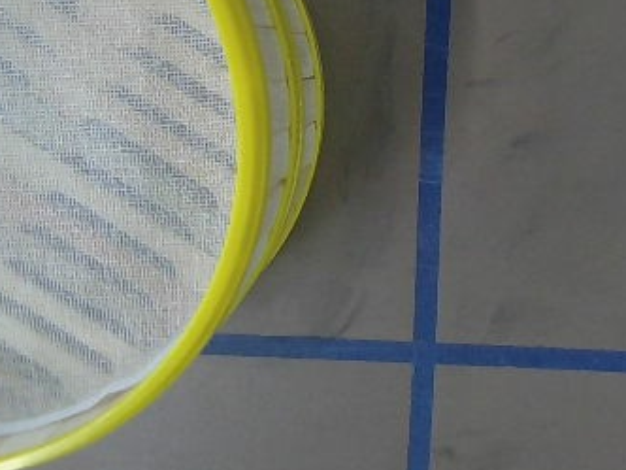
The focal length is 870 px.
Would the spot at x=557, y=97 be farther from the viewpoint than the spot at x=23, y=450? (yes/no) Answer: Yes.
